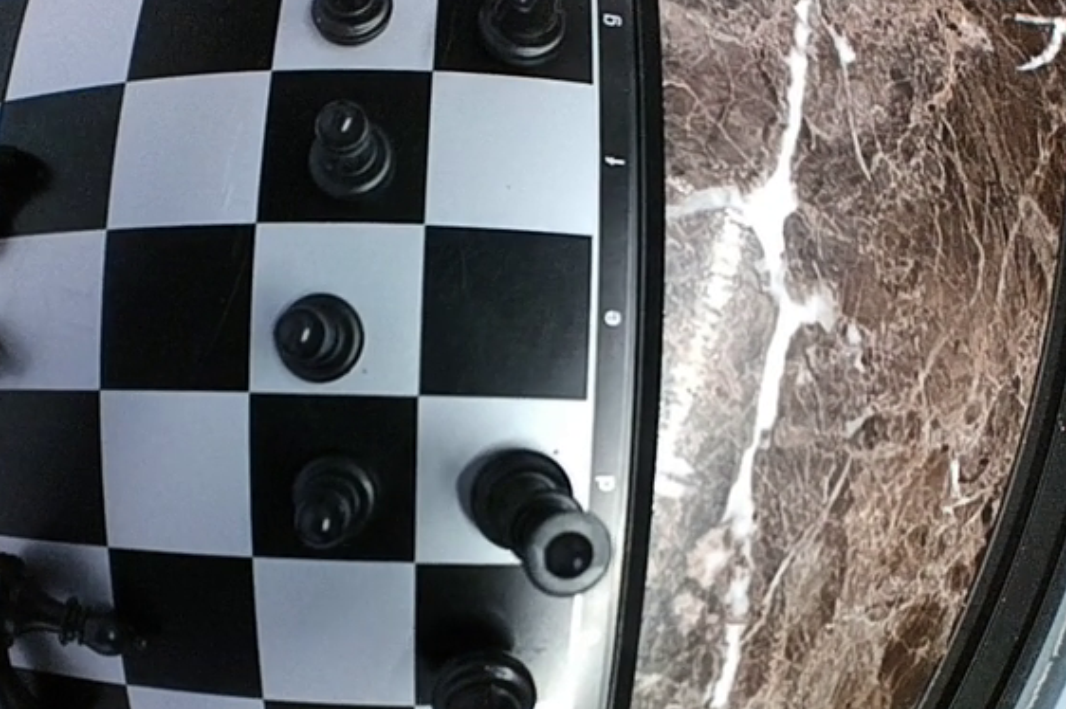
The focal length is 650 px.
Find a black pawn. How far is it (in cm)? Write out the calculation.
Pixel: (319, 332)
Endpoints: (281, 358), (359, 319)
Apparent size = √((359 − 281)² + (358 − 319)²) = 87 px
True size ≈ 1.5 cm
Depth = focal length × true size ÷ apparent size = 650 × 1.5 ÷ 87 = 11.2 cm
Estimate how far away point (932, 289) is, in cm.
14.5
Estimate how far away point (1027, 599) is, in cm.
16.0
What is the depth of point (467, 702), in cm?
11.0
